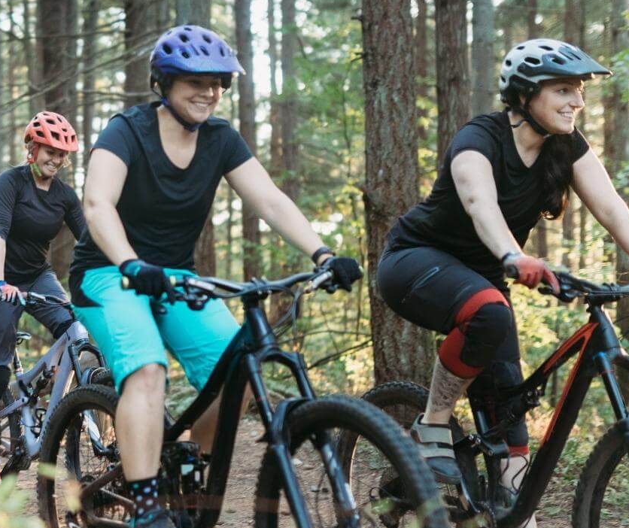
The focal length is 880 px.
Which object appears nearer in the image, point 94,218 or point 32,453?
point 94,218

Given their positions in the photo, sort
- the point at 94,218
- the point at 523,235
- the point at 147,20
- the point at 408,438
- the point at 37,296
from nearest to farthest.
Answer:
1. the point at 408,438
2. the point at 94,218
3. the point at 523,235
4. the point at 37,296
5. the point at 147,20

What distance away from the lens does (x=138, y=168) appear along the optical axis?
377cm

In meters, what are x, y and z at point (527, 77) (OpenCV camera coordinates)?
(0.92, -0.80, 3.81)

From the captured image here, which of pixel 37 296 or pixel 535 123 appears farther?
pixel 37 296

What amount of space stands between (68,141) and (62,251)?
7.25 metres

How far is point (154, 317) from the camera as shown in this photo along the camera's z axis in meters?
3.88

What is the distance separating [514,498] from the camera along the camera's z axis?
3934 mm

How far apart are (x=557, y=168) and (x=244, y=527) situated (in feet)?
10.3

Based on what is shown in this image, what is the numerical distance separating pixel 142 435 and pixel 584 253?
703cm

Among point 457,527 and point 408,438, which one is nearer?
point 408,438

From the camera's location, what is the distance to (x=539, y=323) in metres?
10.1

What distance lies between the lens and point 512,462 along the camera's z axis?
4013 mm

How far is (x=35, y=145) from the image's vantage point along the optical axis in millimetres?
6148

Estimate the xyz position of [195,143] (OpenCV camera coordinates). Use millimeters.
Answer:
(-521, -528, 3916)

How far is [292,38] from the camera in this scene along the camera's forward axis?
2204 cm

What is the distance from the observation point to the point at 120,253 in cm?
343

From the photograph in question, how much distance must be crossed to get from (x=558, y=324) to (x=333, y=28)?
6160mm

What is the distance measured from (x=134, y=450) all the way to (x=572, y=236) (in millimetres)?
12489

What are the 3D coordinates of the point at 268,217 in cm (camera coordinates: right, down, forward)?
(-21, -21, 401)

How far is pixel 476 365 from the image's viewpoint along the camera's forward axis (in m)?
3.87

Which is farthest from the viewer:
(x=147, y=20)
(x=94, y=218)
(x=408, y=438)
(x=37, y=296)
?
(x=147, y=20)

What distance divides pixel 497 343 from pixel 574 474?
280 centimetres
